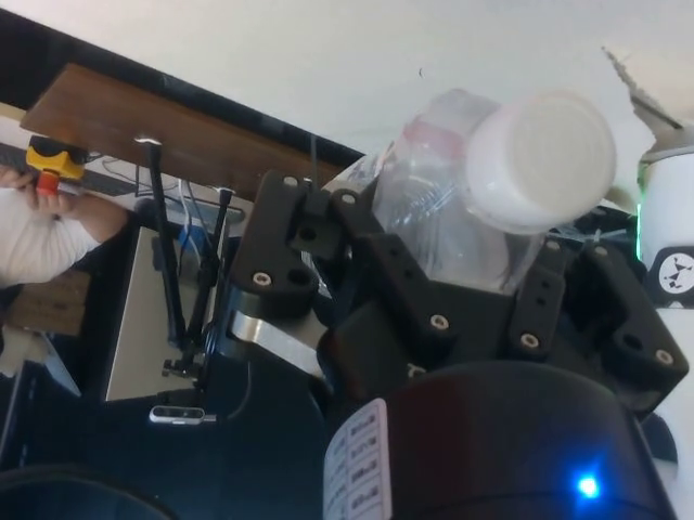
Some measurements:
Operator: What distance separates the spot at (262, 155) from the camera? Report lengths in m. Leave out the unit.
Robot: 1.03
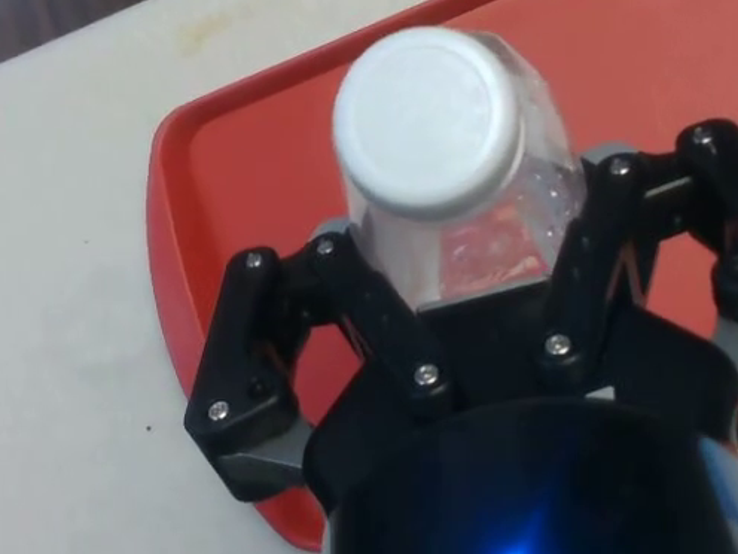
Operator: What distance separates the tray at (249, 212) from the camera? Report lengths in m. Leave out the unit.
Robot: 0.52
